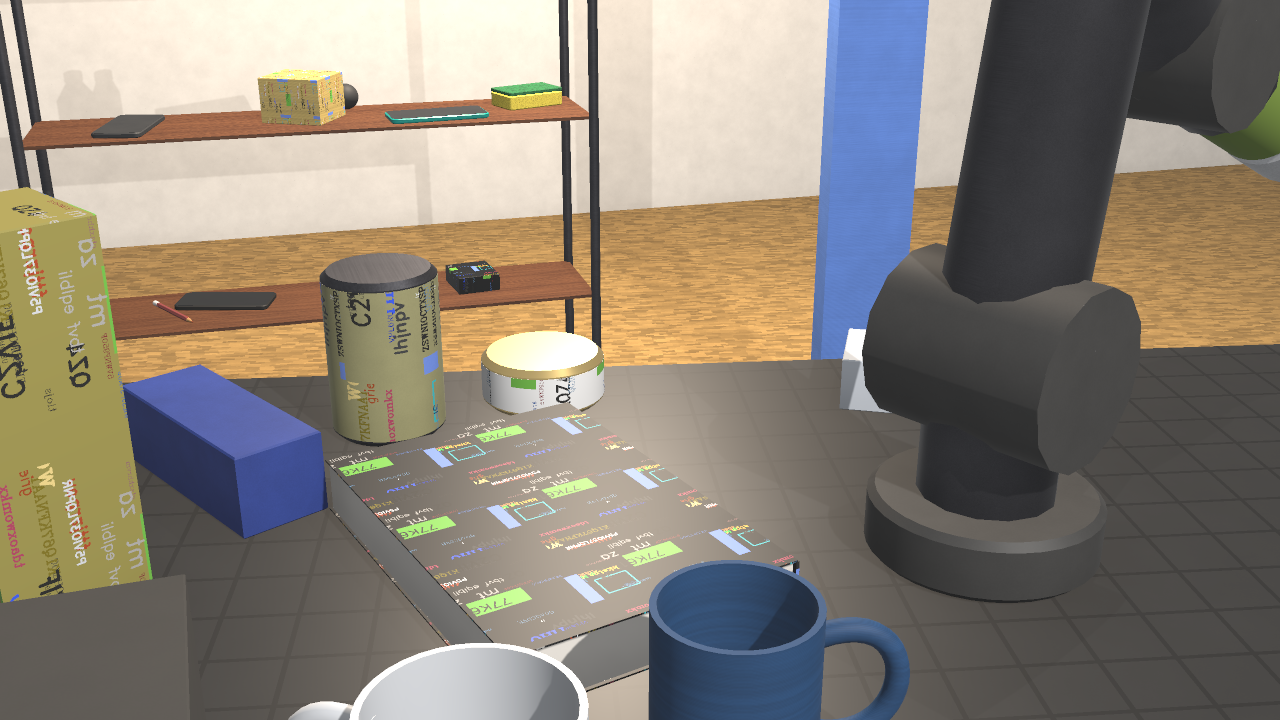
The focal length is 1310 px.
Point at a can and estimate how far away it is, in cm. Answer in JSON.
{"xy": [383, 347], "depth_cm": 81.1}
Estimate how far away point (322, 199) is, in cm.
373.1
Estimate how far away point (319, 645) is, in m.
0.630
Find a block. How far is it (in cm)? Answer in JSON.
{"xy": [226, 449], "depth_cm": 71.9}
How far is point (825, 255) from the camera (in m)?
2.006
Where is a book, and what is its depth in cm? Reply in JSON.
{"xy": [536, 535], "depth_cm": 66.5}
